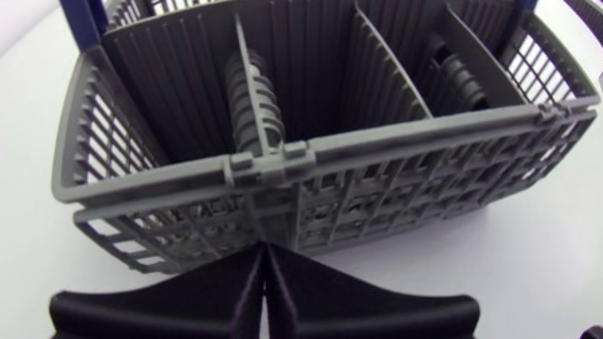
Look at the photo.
Pixel (339, 92) is at a depth of 6.4 inches.
The camera's distance to pixel (208, 147) comes out to 7.1 inches.
A string stretched from pixel (339, 92) to pixel (140, 92) would measure 4.1 inches.
